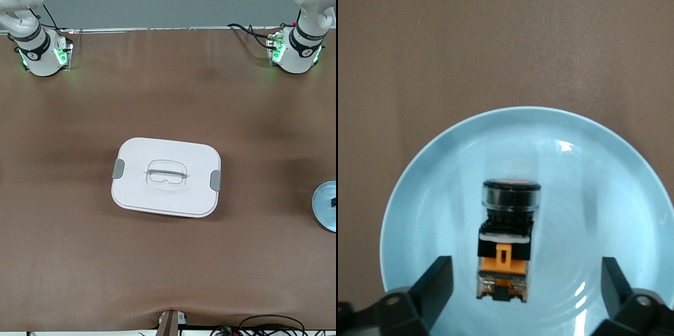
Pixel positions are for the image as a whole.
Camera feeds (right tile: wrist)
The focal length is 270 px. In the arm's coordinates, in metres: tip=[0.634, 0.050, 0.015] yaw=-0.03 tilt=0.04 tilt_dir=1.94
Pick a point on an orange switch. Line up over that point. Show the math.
Orange switch: pixel (505, 232)
Spot straight below the gripper: (527, 273)
Gap right in the picture ≈ -0.009 m
Gap up in the picture ≈ 0.030 m
Picture right, in the arm's axes = (cos(yaw), sin(yaw)) = (cos(-0.03), sin(-0.03)) = (1.000, -0.030)
Picture up, in the arm's axes = (-sin(yaw), cos(yaw)) = (0.030, 1.000)
Move = gap right · picture right + gap up · picture up = -0.009 · (1.000, -0.030) + 0.030 · (0.030, 1.000) = (-0.008, 0.030) m
New position = tip + move = (0.634, 0.050) + (-0.008, 0.030) = (0.626, 0.080) m
Distance to move = √((-0.008)² + 0.030²) = 0.031 m
Lined up before the move (within 0.02 m)? 0.031 ≥ 0.02, so no
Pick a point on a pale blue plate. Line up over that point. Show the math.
Pale blue plate: pixel (625, 210)
Spot straight below the gripper: (527, 273)
Gap right in the picture ≈ 0.064 m
Gap up in the picture ≈ 0.035 m
Picture right, in the arm's axes = (cos(yaw), sin(yaw)) = (cos(-0.03), sin(-0.03)) = (1.000, -0.030)
Picture up, in the arm's axes = (-sin(yaw), cos(yaw)) = (0.030, 1.000)
Move = gap right · picture right + gap up · picture up = 0.064 · (1.000, -0.030) + 0.035 · (0.030, 1.000) = (0.065, 0.033) m
New position = tip + move = (0.634, 0.050) + (0.065, 0.033) = (0.699, 0.083) m
Distance to move = √(0.065² + 0.033²) = 0.073 m
Lined up before the move (within 0.02 m)? 0.073 ≥ 0.02, so no
